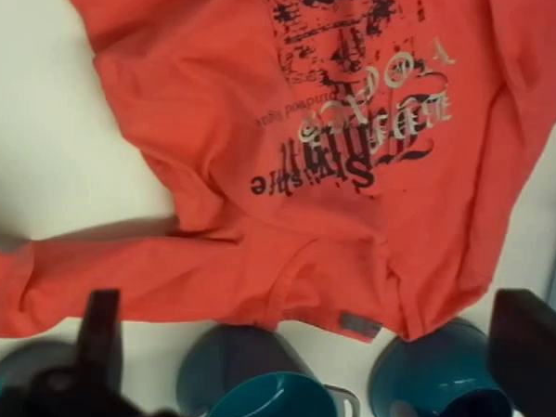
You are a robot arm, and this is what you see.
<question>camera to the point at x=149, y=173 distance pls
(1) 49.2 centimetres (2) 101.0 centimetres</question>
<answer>1</answer>
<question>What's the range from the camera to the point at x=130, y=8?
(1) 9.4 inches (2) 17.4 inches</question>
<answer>2</answer>
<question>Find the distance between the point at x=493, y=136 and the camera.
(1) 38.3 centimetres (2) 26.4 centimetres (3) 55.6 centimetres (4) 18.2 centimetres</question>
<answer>3</answer>
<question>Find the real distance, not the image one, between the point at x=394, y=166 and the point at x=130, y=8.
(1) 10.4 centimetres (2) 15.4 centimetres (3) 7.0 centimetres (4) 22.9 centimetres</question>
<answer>4</answer>
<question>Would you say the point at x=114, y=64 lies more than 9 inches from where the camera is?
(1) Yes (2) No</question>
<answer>1</answer>
